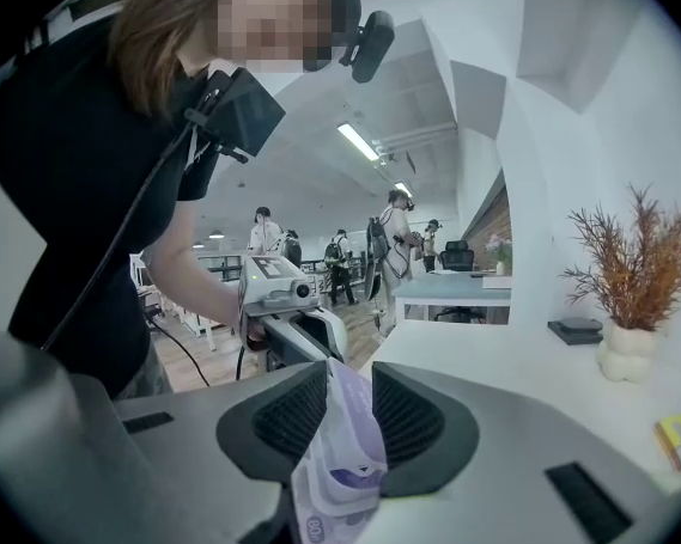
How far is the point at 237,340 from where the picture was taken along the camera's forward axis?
92.89 inches

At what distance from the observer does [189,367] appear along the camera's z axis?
1596 mm

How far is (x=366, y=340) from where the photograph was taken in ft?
7.501

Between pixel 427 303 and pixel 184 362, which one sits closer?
pixel 427 303

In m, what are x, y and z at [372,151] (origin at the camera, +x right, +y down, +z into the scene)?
(0.537, -2.071, 2.776)

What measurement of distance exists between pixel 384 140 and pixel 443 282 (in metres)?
2.510

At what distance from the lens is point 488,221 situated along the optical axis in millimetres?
1634

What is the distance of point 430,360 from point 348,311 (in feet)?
10.948

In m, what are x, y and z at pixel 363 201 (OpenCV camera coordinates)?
(0.643, -2.031, 5.027)

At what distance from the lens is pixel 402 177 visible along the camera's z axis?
399.9cm

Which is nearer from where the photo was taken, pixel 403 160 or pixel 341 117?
pixel 341 117

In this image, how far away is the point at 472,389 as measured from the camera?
60mm

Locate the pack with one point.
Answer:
(338,474)

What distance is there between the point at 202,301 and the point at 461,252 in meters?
2.999

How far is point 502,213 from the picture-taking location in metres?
1.176

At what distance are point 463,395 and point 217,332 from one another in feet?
11.428

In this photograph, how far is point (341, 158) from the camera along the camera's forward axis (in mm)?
3516

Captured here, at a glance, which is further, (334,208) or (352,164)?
(334,208)
